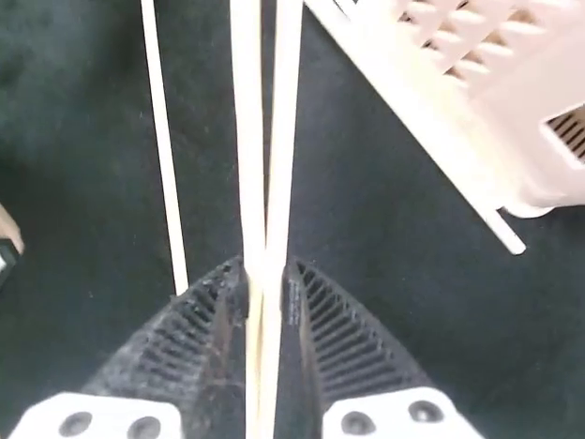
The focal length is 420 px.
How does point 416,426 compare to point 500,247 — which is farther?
point 500,247

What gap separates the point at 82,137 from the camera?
0.644 feet

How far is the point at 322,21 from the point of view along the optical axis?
0.21 meters

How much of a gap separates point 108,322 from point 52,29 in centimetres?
13.9

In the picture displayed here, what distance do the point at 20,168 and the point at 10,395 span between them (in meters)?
0.10

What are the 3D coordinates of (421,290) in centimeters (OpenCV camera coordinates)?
(6.3, 3.5, 21.1)

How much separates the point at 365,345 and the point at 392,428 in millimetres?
22

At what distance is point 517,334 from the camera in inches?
8.51

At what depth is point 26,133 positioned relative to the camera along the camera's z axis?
19.4cm

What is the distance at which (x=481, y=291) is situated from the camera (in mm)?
215

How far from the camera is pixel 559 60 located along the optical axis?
0.402 ft

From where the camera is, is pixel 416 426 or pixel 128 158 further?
pixel 128 158

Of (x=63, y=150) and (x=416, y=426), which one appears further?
(x=63, y=150)

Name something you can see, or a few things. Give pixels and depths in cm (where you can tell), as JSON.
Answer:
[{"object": "basket", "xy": [478, 79]}, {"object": "single chopstick", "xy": [164, 154], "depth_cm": 19.9}]

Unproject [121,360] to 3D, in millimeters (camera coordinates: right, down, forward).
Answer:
(-35, 29, 86)

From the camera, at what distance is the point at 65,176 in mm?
195

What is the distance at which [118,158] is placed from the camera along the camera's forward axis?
0.648 ft
